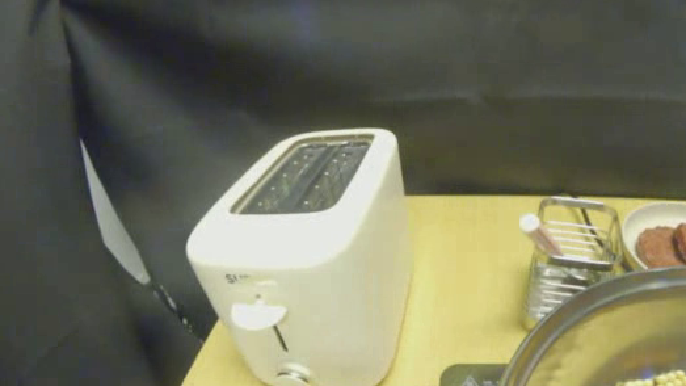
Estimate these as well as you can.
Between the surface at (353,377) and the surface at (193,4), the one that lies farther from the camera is the surface at (193,4).
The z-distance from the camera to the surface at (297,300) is 0.260 m.
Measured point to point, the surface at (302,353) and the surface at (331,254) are 0.099 m apart.
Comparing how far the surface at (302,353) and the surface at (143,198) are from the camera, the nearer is the surface at (302,353).
